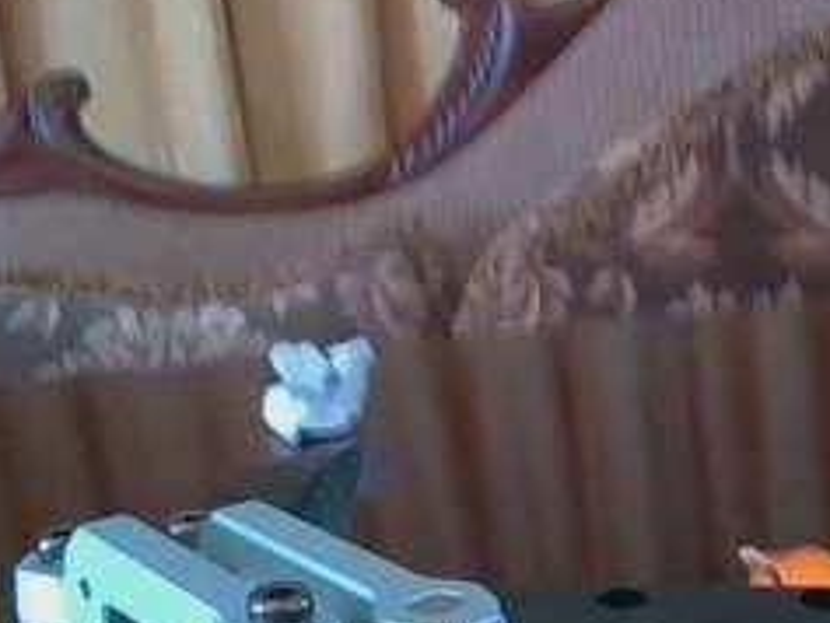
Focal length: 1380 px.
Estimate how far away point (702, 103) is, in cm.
156.2
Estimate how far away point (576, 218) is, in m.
1.566
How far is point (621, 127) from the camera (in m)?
1.727
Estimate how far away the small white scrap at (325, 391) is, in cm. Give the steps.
True span ≈ 4.1 cm
Endpoints: (263, 395), (365, 390)
Span in the image = √((365 − 263)² + (395 − 390)²) = 102 px
Depth = focal length × true span / span in the image = 1380 × 4.1 / 102 = 55.5 cm
